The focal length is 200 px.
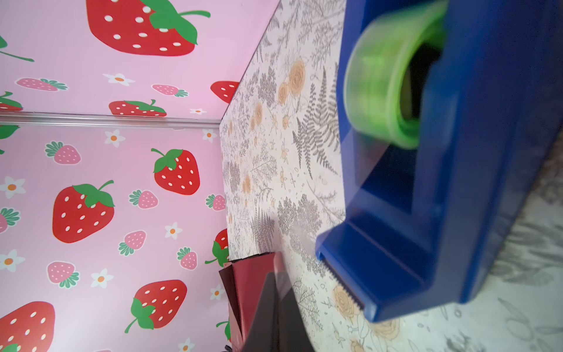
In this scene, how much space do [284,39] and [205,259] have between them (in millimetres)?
831

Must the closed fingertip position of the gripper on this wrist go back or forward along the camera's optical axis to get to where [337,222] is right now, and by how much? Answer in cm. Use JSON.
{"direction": "forward", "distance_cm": 10.3}

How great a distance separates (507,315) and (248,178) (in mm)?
433

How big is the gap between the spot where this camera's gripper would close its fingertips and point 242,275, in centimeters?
22.0

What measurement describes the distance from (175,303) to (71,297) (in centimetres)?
32.4

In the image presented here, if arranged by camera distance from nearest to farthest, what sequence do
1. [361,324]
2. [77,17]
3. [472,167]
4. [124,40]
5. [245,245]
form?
[472,167] → [361,324] → [77,17] → [124,40] → [245,245]

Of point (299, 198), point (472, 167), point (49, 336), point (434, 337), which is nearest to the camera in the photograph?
point (472, 167)

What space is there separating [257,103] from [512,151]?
14.38 inches

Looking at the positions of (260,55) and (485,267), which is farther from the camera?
(260,55)

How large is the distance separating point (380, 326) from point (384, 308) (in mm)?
112

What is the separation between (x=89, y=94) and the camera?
22.38 inches

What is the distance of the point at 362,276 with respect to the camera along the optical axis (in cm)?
8.8

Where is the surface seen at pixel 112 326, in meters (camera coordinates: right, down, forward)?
(-0.588, 0.518, 0.699)

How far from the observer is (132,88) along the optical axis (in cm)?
55.7

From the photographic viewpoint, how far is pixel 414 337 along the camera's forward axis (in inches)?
5.25

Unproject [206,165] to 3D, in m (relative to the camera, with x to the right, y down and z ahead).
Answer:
(-0.312, -0.022, 0.867)

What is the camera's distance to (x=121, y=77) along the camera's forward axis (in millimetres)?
502

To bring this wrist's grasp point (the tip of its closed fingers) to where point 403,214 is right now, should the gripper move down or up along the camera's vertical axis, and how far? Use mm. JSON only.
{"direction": "up", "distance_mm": 34}

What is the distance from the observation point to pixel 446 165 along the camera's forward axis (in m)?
0.06

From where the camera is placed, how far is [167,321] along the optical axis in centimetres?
76.8

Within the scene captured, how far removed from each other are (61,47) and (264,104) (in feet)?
1.37

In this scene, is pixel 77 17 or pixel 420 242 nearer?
pixel 420 242

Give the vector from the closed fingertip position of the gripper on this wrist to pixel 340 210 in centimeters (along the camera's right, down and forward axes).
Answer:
(6.2, -1.5, 9.7)

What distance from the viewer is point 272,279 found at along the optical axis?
8.6 cm

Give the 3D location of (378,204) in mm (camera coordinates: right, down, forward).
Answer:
(47, 15, 93)

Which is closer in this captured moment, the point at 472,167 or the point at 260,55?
the point at 472,167

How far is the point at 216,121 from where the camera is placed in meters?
0.87
